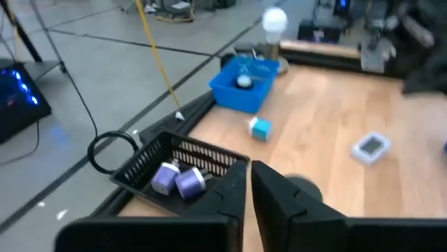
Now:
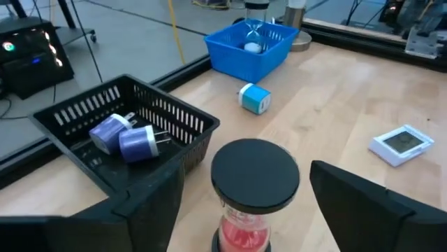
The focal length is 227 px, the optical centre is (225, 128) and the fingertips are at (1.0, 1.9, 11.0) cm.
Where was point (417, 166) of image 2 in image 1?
[383, 162]
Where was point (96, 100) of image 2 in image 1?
[146, 155]
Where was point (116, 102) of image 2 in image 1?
[159, 152]
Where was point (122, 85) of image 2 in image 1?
[161, 138]
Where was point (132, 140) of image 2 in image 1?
[187, 182]
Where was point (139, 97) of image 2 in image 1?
[178, 146]
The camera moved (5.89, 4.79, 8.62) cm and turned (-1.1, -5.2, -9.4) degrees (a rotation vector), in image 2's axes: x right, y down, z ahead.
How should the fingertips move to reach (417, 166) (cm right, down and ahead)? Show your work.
In image 1: (383, 162)
Lens distortion: small
Corrected for the turn = (383, 162) rotated by (1.1, 5.2, 9.4) degrees = (407, 189)
Shift in y = 189 - 166 = 23 px
Pixels from centre = 189 - 128 = 61 px
Depth = (focal length * move down - pixels from centre * move ahead) / shift = (227 * 4.79 - 61 * 8.62) / 23 = (1087.33 - 525.82) / 23 = 561.51 / 23 = 24.4 cm
Right of the camera ≈ 20.9 cm
Down from the camera ≈ 4.1 cm
From the fingertips = (right, down, depth) - fingertips = (20.9, 4.1, 24.4) - (1.0, 1.9, 11.0) = (19.9, 2.2, 13.4) cm
Would closing now pinch that exact spot? no
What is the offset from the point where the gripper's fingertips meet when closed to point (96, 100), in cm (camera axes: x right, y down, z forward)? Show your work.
In image 1: (146, 155)
Lens distortion: small
Corrected for the turn = (146, 155) rotated by (1.1, 5.2, 9.4) degrees = (166, 139)
Shift in x = 166 - 96 = 70 px
Pixels from centre = 166 - 225 = -59 px
Depth = (focal length * move right - pixels from centre * move ahead) / shift = (227 * 5.89 - (-59) * 8.62) / 70 = (1337.03 - (-508.58)) / 70 = 1845.61 / 70 = 26.4 cm
Right of the camera ≈ -15.2 cm
Down from the camera ≈ -3.3 cm
From the fingertips = (right, down, depth) - fingertips = (-15.2, -3.3, 26.4) - (1.0, 1.9, 11.0) = (-16.2, -5.2, 15.4) cm
Would closing now pinch that exact spot? no
